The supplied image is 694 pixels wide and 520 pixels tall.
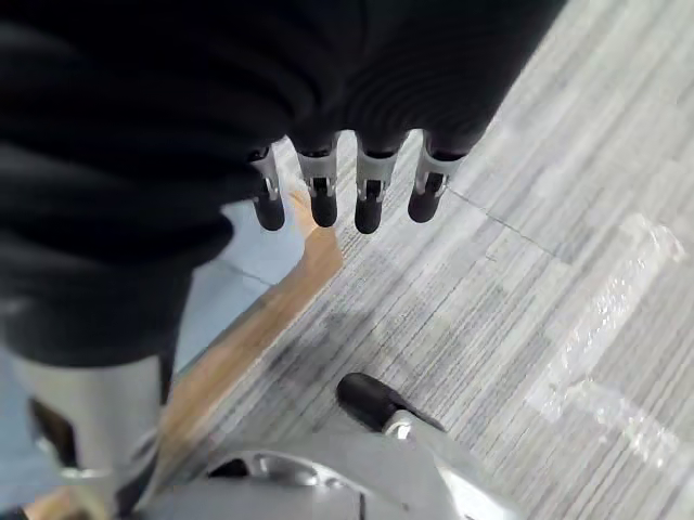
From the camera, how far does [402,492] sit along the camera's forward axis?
7.74 inches

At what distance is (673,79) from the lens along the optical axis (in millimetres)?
564

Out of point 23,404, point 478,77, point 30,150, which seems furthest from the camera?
point 23,404

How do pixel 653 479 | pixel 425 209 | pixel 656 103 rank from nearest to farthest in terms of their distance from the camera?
pixel 425 209, pixel 653 479, pixel 656 103

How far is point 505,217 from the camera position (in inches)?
22.58

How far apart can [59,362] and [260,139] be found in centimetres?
7.6

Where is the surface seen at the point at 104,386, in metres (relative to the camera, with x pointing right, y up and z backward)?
(-0.045, -0.022, -0.068)

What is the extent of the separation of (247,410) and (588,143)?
0.727m

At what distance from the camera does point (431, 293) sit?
0.572 metres

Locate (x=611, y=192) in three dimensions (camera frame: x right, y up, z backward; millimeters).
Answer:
(452, 137, -549)

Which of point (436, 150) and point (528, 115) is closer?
point (436, 150)

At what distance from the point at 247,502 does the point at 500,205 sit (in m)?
0.582

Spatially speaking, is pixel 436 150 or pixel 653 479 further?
pixel 653 479

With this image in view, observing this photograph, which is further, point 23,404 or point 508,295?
point 508,295

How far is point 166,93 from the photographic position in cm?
4.6

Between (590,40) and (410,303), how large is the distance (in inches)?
22.72

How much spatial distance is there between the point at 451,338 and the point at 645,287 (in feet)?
0.964

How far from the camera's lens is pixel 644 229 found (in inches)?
20.79

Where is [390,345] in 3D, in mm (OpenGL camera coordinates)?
(100, -112, -564)

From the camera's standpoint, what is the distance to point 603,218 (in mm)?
543

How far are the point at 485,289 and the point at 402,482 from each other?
16.59 inches

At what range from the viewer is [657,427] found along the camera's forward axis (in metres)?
0.470

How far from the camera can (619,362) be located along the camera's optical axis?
1.628 feet
